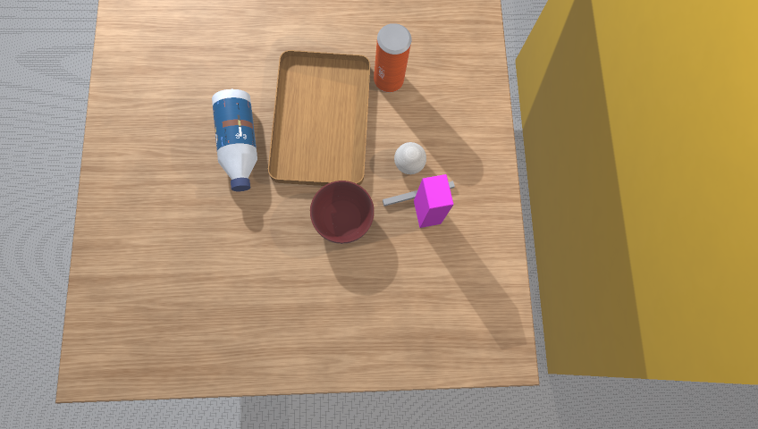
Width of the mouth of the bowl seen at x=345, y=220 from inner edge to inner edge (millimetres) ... 95
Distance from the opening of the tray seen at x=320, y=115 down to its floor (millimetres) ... 18
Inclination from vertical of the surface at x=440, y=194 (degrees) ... 90
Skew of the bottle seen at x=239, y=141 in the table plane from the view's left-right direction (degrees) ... 81
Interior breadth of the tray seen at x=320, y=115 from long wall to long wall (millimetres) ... 154
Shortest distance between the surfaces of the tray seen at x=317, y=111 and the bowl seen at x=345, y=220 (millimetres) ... 10
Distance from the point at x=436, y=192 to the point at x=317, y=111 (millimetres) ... 282
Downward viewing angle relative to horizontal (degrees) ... 75
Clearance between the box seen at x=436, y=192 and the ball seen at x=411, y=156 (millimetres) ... 39
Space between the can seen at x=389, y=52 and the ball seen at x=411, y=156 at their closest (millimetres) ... 107
